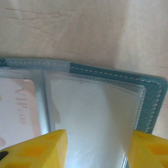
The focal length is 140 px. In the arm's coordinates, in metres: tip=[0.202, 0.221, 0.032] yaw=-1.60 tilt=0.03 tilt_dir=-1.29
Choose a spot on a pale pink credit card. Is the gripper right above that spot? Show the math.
Pale pink credit card: at (11, 108)
Where the gripper would land: (95, 122)
Offset right in the image ≈ -0.061 m
Offset up in the image ≈ 0.014 m
Image right, in the arm's axes = (cos(yaw), sin(yaw)) = (cos(-1.60), sin(-1.60)) = (-0.029, -1.000)
Image up, in the arm's axes = (-sin(yaw), cos(yaw)) = (1.000, -0.029)
Move = offset right × image right + offset up × image up = -0.061 × (-0.029, -1.000) + 0.014 × (1.000, -0.029) = (0.016, 0.061) m
New position = tip + move = (0.202, 0.221) + (0.016, 0.061) = (0.218, 0.282) m
Length of the move = √(0.016² + 0.061²) = 0.063 m
Lined up (within 0.02 m)? 0.063 ≥ 0.02, so no
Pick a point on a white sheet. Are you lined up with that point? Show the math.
White sheet: at (95, 108)
Where the gripper would land: (95, 122)
Offset right in the image ≈ 0.001 m
Offset up in the image ≈ 0.013 m
Image right, in the arm's axes = (cos(yaw), sin(yaw)) = (cos(-1.60), sin(-1.60)) = (-0.029, -1.000)
Image up, in the arm's axes = (-sin(yaw), cos(yaw)) = (1.000, -0.029)
Move = offset right × image right + offset up × image up = 0.001 × (-0.029, -1.000) + 0.013 × (1.000, -0.029) = (0.013, -0.001) m
New position = tip + move = (0.202, 0.221) + (0.013, -0.001) = (0.215, 0.220) m
Length of the move = √(0.013² + (-0.001)²) = 0.013 m
Lined up (within 0.02 m)? 0.013 < 0.02, so yes
